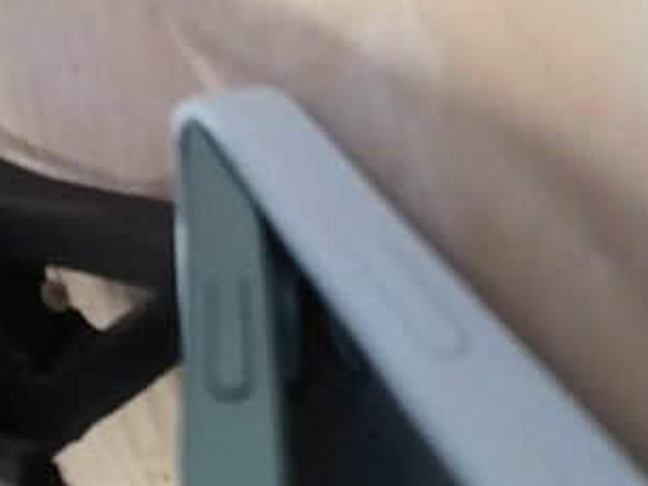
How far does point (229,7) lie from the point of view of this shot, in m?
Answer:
about 0.146 m
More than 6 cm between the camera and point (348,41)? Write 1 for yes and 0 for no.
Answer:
1
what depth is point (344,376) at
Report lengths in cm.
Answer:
about 9.8 cm
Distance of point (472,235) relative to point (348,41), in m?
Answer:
about 0.028 m
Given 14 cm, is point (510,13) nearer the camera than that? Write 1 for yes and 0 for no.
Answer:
1
